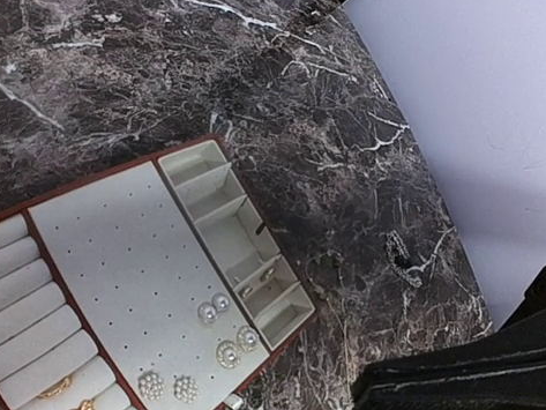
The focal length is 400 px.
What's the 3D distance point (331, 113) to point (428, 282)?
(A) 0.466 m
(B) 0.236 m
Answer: (B)
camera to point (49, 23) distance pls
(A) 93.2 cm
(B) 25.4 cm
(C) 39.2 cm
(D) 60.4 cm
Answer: (B)
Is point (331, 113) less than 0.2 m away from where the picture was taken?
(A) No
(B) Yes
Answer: (A)
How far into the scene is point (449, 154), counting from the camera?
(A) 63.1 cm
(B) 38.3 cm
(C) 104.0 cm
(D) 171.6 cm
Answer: (A)
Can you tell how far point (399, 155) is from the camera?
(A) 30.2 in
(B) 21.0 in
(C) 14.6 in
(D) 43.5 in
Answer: (B)
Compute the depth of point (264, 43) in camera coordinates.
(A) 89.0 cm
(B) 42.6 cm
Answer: (B)
